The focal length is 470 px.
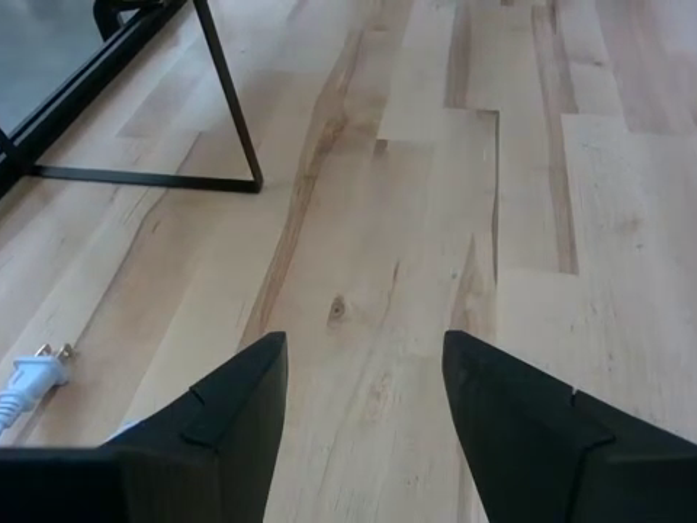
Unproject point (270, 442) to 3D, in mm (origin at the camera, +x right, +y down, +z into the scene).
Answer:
(-14, 33, 86)

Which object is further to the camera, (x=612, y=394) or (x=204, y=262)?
(x=204, y=262)

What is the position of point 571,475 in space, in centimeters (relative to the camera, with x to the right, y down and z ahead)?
(2.9, 2.8, 6.3)

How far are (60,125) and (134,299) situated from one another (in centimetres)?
21.9

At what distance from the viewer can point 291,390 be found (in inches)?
9.09

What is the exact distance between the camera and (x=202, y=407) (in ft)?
0.22

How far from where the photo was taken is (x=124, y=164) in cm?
35.8

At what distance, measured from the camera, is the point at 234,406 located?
2.68 inches

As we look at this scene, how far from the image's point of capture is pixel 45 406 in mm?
232

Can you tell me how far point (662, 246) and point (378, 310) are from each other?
0.17 m

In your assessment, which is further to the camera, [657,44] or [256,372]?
[657,44]

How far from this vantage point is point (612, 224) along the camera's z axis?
286 mm

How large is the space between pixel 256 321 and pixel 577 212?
0.20 metres

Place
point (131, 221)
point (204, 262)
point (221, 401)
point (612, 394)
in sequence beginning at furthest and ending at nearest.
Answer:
1. point (131, 221)
2. point (204, 262)
3. point (612, 394)
4. point (221, 401)

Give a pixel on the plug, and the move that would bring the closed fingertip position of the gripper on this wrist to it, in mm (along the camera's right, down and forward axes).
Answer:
[34, 374], offset (-161, 36, 114)

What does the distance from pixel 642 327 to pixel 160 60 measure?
46.7 cm

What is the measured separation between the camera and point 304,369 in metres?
0.24

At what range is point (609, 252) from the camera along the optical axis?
0.897 ft
